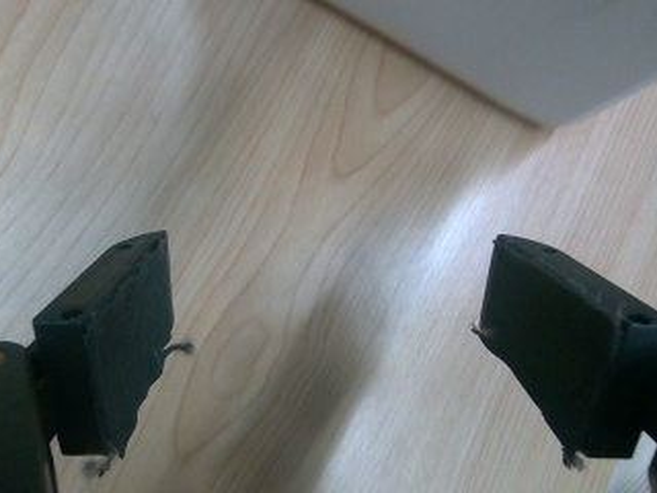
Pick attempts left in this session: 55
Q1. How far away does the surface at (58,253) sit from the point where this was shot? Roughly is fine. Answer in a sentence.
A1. The camera is separated from the surface at (58,253) by 125 mm.

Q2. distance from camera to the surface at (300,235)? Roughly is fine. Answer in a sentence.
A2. The distance between the camera and the surface at (300,235) comes out to 142 mm.

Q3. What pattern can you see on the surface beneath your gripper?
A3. It has a wood grain pattern of curved and straight lines.

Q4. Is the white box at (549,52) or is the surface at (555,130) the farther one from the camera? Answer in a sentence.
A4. Between the surface at (555,130) and the white box at (549,52), the one that lies farther from the camera is the surface at (555,130).

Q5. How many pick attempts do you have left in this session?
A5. 55 pick attempts

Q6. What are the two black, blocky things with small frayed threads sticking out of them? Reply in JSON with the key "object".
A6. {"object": "gripper fingers"}

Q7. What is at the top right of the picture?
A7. A plain white or grey box-like object

